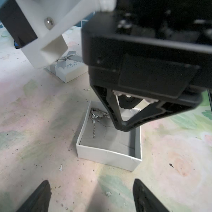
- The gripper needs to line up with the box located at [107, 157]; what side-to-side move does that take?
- right by 1.8 centimetres
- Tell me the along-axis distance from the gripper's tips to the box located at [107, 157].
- 3.8 centimetres
